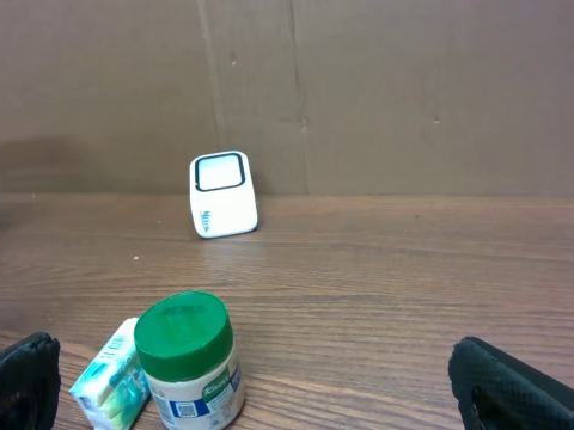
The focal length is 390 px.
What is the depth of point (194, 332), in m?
0.256
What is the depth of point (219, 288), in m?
0.441
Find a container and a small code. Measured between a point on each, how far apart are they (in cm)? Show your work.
Container: pixel (183, 330), depth: about 26.0 cm
Small code: pixel (163, 405), depth: about 26.2 cm
Gap across the image: about 5.4 cm
Depth gap = 26.2 - 26.0 = 0.2 cm
Total distance = sqrt(gap across the image^2 + depth gap^2) = sqrt(5.4^2 + 0.2^2) = 5.4 cm
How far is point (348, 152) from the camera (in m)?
0.604
